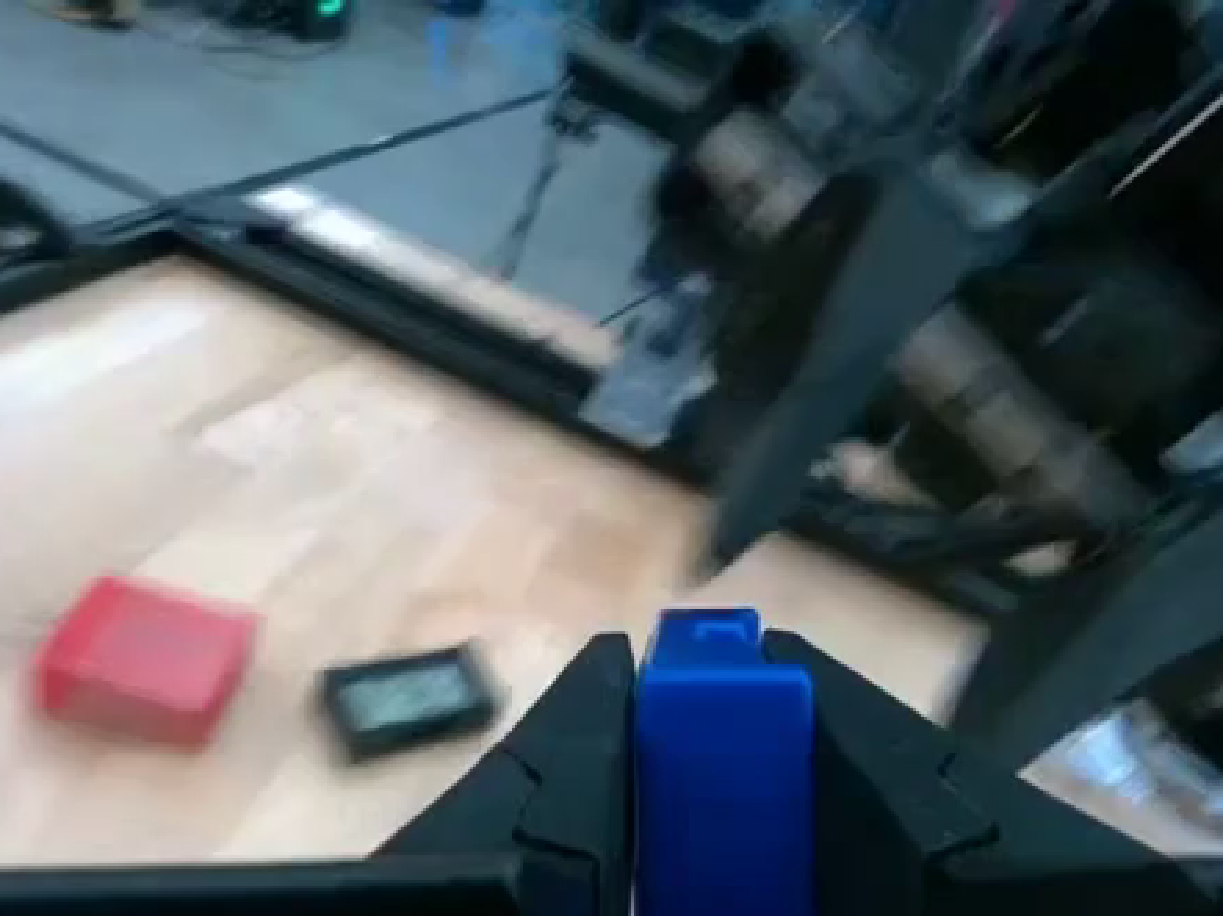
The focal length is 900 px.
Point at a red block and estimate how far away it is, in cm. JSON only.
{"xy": [142, 662], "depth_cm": 28.9}
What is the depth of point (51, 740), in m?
0.285
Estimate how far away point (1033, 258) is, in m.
0.173
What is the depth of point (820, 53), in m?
0.166
